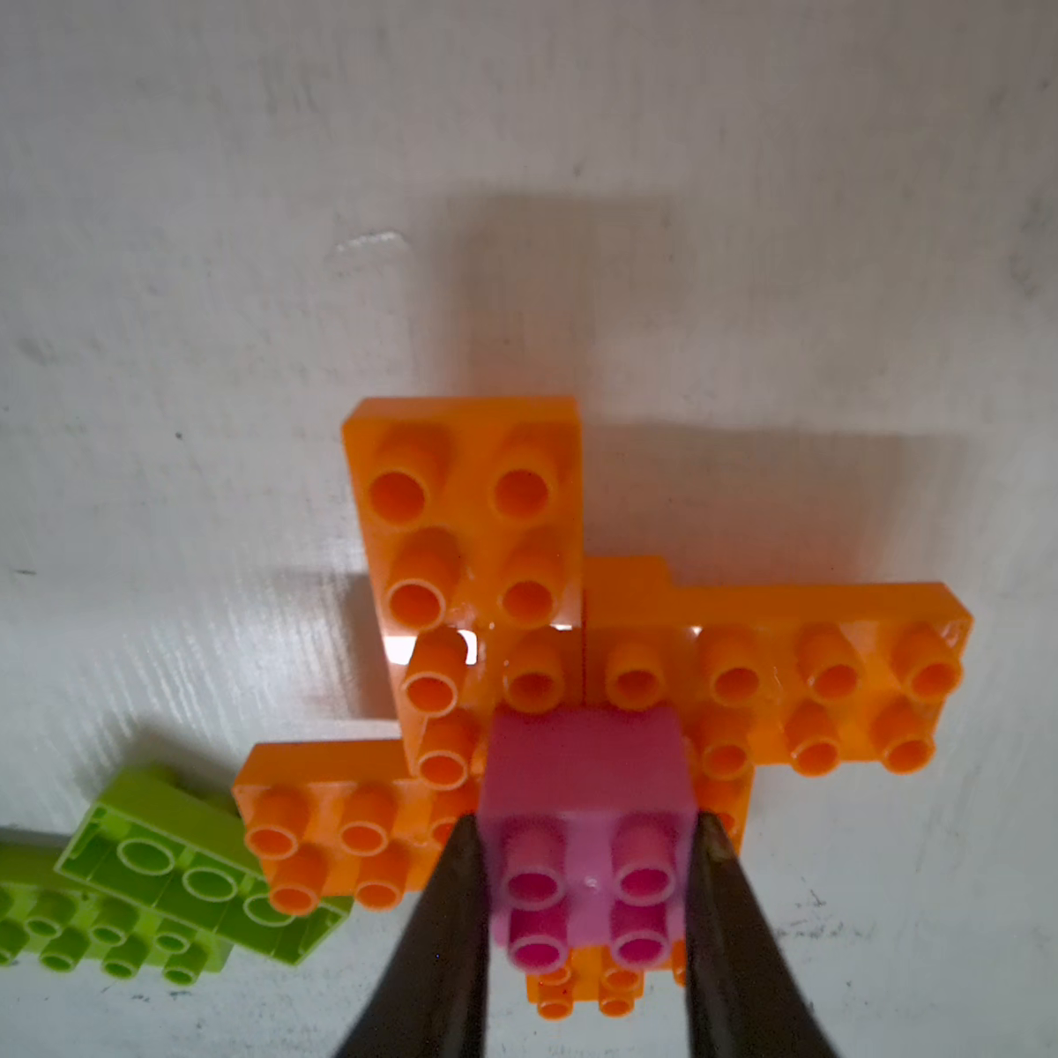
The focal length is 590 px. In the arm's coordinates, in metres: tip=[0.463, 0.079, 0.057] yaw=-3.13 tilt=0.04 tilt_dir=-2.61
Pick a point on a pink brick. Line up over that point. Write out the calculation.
Pink brick: pixel (587, 760)
Going straight down, the gripper lands at: (589, 856)
Error right in the image ≈ 0.000 m
Error up in the image ≈ 0.014 m
Image right, in the arm's axes = (cos(yaw), sin(yaw)) = (cos(-3.13), sin(-3.13)) = (-1.000, -0.012)
Image up, in the arm's axes = (-sin(yaw), cos(yaw)) = (0.012, -1.000)
Move = error right · image right + error up · image up = 0.000 · (-1.000, -0.012) + 0.014 · (0.012, -1.000) = (0.000, -0.014) m
Goal = tip + move = (0.463, 0.079) + (0.000, -0.014) = (0.463, 0.065) m
Distance to move = √(0.000² + (-0.014)²) = 0.014 m
Lined up before moving (within 0.02 m)? 0.014 < 0.02, so yes
